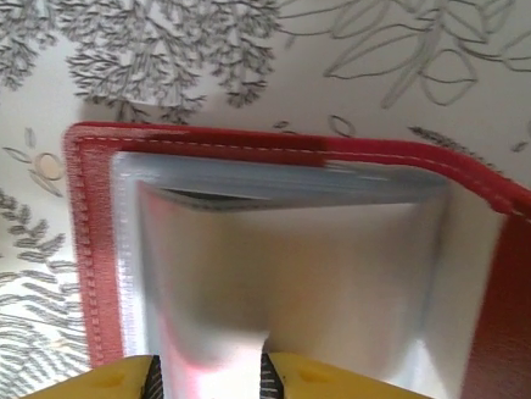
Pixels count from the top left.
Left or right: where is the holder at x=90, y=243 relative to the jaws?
left
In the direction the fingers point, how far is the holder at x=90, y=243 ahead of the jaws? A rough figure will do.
0.04 metres
